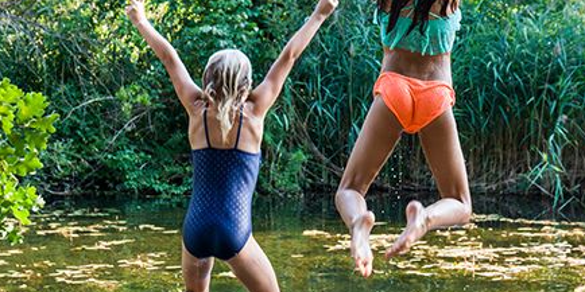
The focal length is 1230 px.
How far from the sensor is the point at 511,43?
1417 cm

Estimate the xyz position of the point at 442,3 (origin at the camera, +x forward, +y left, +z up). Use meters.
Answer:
(4.07, -0.50, 0.47)

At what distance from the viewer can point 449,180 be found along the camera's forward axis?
4141 millimetres

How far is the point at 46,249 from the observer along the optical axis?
10.6 meters

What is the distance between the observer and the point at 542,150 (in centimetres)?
1374

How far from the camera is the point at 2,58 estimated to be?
15363mm

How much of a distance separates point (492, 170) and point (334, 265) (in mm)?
4461

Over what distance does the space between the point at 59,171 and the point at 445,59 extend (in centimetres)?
1081

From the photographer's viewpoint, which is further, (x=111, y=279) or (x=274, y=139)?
(x=274, y=139)

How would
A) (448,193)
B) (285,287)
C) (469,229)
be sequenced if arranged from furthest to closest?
(469,229) > (285,287) > (448,193)

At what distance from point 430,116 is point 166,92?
11.6 metres

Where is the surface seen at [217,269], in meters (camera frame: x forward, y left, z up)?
(10.14, 0.61, -1.01)

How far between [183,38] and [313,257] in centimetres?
538

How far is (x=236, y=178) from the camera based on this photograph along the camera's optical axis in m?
4.36

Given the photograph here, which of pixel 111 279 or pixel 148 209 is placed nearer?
pixel 111 279

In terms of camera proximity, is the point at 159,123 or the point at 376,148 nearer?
the point at 376,148

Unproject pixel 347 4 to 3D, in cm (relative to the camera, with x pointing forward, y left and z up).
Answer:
(1518, -67, 174)

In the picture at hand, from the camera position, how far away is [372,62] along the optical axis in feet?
46.9

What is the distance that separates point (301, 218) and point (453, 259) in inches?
119

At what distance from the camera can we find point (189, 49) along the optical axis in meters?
15.0

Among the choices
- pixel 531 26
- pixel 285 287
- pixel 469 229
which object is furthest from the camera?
pixel 531 26

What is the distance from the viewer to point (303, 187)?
50.6 ft

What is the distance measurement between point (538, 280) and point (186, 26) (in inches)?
295
